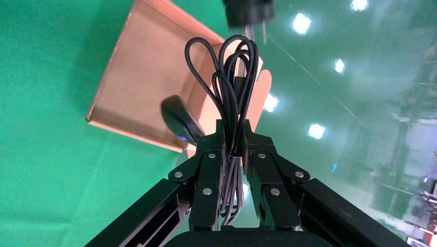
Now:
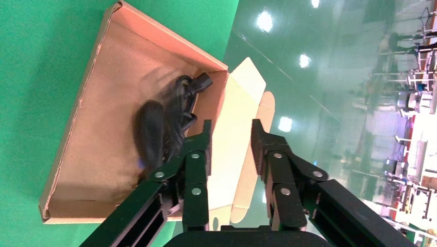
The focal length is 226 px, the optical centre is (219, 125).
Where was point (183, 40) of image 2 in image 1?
[192, 16]
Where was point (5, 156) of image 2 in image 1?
[68, 80]
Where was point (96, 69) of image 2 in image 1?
[129, 32]
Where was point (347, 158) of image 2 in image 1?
[377, 170]
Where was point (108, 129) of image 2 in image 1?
[133, 76]
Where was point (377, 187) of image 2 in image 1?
[411, 206]
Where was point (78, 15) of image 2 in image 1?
out of view
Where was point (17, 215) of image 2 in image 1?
[71, 120]
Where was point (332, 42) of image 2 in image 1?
[368, 46]
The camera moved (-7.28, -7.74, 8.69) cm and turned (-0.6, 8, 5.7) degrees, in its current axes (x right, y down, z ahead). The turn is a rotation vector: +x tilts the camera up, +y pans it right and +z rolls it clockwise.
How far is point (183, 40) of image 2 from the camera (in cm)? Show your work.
Same point in image 1: (192, 16)
Lens distortion: small
Corrected for the turn = (192, 16) rotated by (0.6, -8, -5.7) degrees = (148, 15)
Shift in x = 148 − 183 = -35 px
Pixels from centre = 148 − 219 = -71 px
Depth = (focal length × move right − pixels from centre × move ahead) ÷ shift = (226 × (-7.28) − (-71) × 8.69) ÷ (-35) = (-1645.28 − (-616.99)) ÷ (-35) = -1028.29 ÷ (-35) = 29.4 cm
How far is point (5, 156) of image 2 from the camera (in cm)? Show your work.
Same point in image 1: (68, 80)
Lens distortion: small
Corrected for the turn = (68, 80) rotated by (0.6, -8, -5.7) degrees = (12, 91)
Shift in y = 91 − 156 = -65 px
Pixels from centre = 91 − 125 = -34 px
Depth = (focal length × move down − pixels from centre × move ahead) ÷ shift = (226 × (-7.74) − (-34) × 8.69) ÷ (-65) = (-1749.24 − (-295.46)) ÷ (-65) = -1453.78 ÷ (-65) = 22.4 cm
